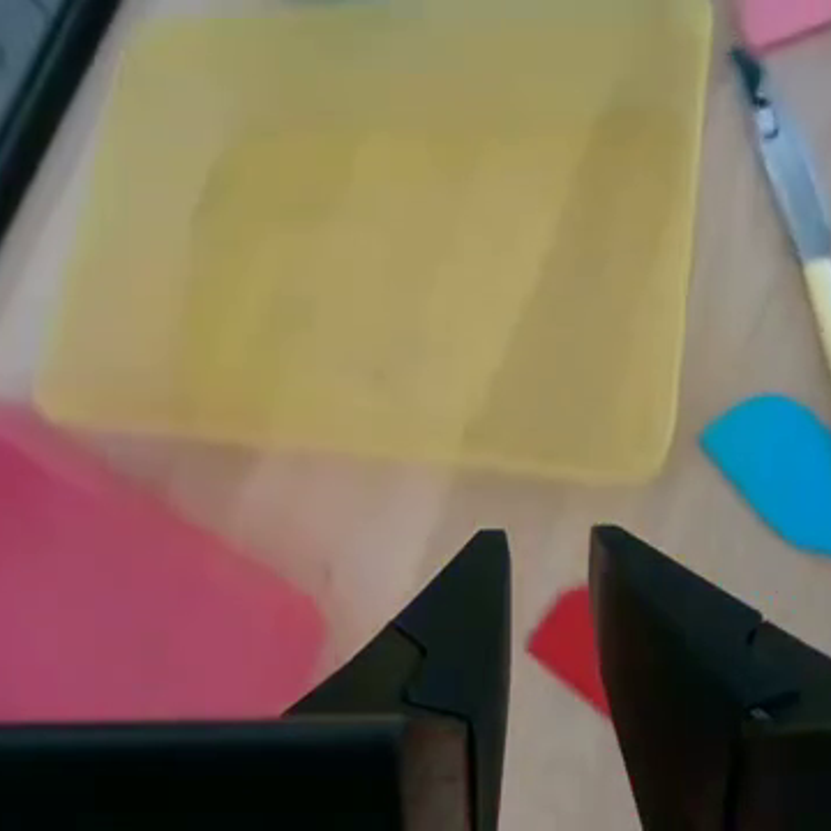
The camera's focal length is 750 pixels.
Q1. The yellow tray at <384, 255>: lateral and vertical shift needed to align the TCP in millimeters? A rough figure will do. Leave out the unit. Positive means right and up.
A1. [-51, 10]

Q2. How far must the jaws travel forward to reach the level of the yellow tray at <384, 255> in millimeters? A rough figure will do. Leave out the unit.
A2. 256

